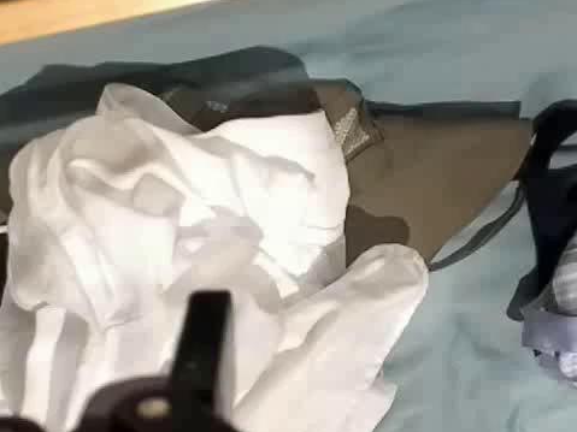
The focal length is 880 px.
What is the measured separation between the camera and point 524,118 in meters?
0.610

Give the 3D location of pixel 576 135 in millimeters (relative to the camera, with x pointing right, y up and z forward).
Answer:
(213, 60, 651)

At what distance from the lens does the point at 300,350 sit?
1.889 feet

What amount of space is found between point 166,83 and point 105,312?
0.167 m

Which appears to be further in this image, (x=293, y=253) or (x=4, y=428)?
(x=293, y=253)

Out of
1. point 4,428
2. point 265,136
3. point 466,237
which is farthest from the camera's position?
point 466,237

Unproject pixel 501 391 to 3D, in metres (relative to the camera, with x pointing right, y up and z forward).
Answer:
(0.186, -0.153, 0.761)

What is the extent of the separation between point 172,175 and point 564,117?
305 mm

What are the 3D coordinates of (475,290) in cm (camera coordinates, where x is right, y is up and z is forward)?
(15.0, -6.0, 70.3)

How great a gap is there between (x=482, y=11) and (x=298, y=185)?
0.174 metres

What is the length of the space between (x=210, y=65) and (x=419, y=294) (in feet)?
0.702

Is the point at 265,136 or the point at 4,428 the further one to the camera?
the point at 265,136

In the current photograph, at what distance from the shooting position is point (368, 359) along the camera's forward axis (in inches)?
24.74

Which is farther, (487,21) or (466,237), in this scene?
(466,237)

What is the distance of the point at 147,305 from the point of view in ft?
1.594

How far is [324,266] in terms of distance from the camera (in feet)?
1.951

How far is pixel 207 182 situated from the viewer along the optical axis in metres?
0.507

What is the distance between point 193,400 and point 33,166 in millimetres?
393

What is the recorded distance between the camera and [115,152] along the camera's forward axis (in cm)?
48.1

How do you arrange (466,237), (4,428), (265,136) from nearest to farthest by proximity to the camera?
(4,428) < (265,136) < (466,237)

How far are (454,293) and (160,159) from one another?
0.310 meters

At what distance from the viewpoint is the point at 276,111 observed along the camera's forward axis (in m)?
0.562

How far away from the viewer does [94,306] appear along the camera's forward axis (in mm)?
478
